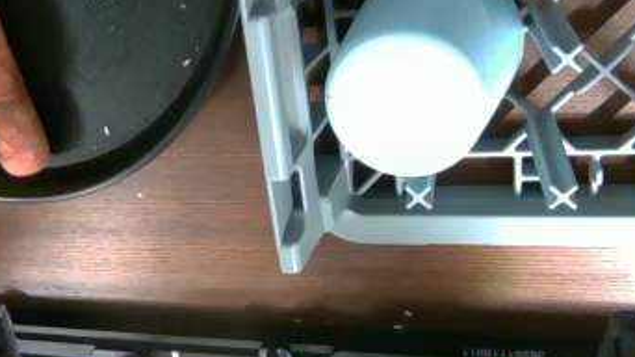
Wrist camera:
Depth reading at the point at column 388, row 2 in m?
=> Roughly 0.223m.
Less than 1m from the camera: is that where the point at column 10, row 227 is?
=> Yes.
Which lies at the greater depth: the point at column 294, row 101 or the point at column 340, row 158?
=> The point at column 340, row 158.
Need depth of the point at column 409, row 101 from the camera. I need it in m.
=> Roughly 0.206m.
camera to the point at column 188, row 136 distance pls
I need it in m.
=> Roughly 0.359m.
